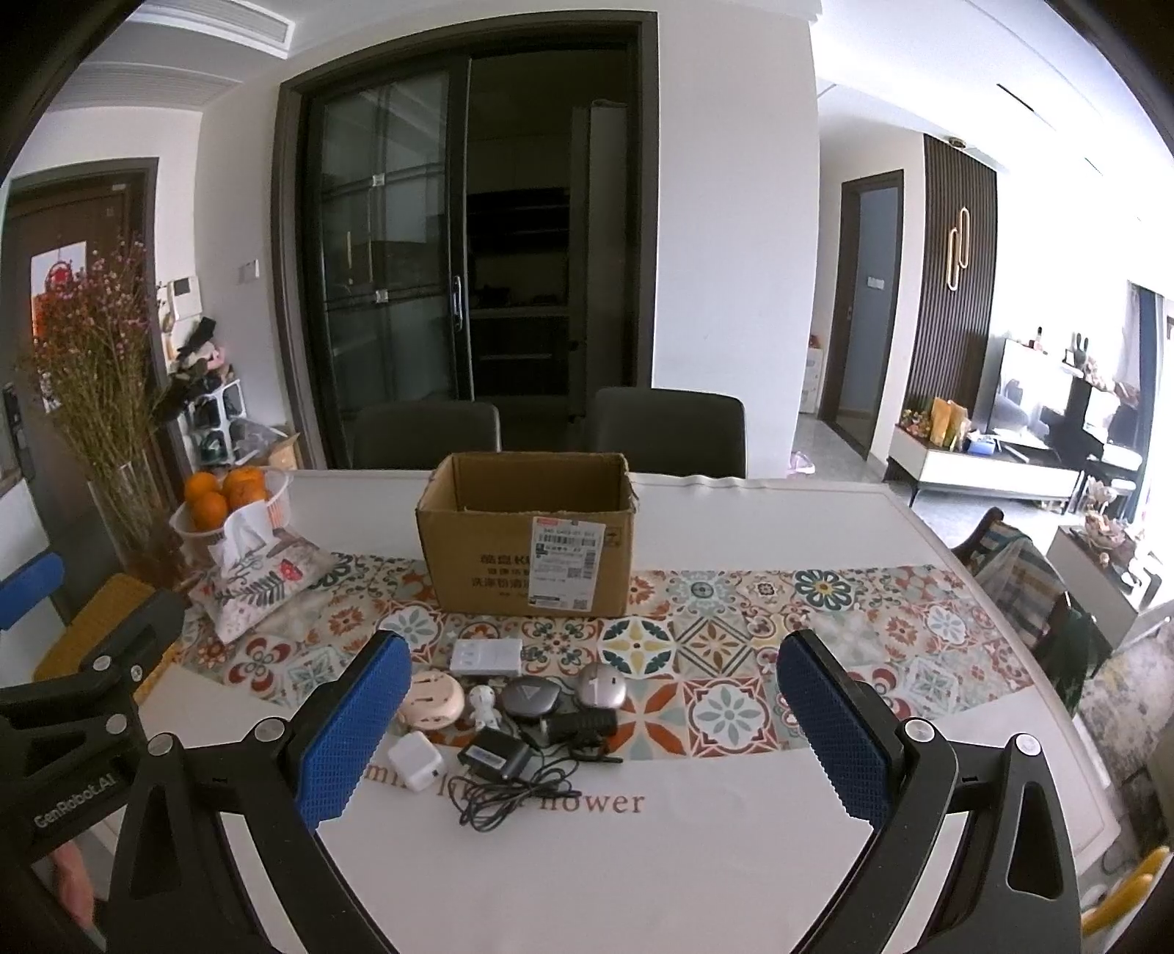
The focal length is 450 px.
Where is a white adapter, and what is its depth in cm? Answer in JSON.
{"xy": [413, 756], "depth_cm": 33.3}
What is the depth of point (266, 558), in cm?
51.0
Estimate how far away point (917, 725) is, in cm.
6.2
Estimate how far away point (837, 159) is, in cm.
249.4
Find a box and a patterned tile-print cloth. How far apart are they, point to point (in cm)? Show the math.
Box: at (519, 534), depth ≈ 47.4 cm
Patterned tile-print cloth: at (695, 647), depth ≈ 49.6 cm
Gap in the image plane ≈ 23.6 cm
Depth gap = 49.6 - 47.4 = 2.2 cm
Straight-line distance = √(gap in the image plane² + depth gap²) = √(23.6² + 2.2²) = 23.7 cm
